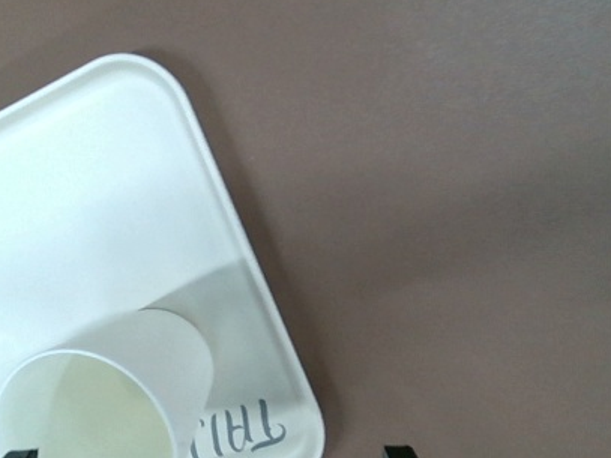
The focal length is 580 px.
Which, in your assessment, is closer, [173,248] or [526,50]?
[526,50]

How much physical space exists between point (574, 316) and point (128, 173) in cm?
20.9

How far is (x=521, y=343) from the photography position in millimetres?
264

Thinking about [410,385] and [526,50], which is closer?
[526,50]

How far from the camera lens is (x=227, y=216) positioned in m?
0.27

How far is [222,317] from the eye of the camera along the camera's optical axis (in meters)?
0.28

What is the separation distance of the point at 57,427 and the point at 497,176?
21.8 cm

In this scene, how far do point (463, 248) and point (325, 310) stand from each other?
67 millimetres

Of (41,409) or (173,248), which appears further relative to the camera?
(173,248)

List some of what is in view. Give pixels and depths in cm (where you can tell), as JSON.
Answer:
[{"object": "cup", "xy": [87, 442]}, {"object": "tray", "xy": [38, 229], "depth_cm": 28.1}]

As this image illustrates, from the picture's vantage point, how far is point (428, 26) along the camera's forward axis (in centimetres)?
24.7

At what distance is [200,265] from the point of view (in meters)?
0.27

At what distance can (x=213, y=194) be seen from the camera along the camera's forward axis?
0.873 feet

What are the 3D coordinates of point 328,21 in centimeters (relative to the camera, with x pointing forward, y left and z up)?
(25.1, -0.9, 8.8)

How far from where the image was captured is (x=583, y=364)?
262 mm

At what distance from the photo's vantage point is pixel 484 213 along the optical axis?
256 millimetres

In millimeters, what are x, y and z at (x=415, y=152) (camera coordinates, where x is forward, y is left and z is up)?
(256, -46, 33)

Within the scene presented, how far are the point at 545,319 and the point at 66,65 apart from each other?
24.7cm
